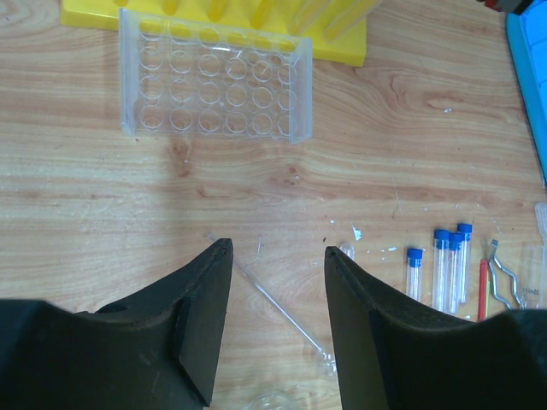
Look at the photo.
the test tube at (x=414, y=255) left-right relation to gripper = right
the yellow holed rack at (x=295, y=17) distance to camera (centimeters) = 25.0
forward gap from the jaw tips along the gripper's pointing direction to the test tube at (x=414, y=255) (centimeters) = 9.1
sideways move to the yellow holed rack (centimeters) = right by 0.9
